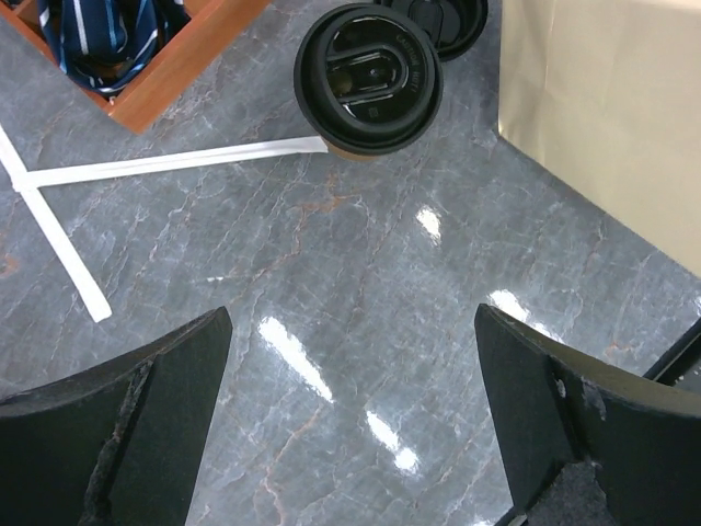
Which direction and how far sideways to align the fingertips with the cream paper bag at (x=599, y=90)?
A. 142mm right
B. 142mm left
A

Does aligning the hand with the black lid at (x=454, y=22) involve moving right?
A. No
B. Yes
B

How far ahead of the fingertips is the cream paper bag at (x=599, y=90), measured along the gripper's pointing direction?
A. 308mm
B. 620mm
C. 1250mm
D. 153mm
D

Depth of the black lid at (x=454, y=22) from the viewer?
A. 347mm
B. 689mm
A

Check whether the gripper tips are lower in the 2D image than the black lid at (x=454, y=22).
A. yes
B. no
A

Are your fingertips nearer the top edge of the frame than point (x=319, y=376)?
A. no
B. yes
B

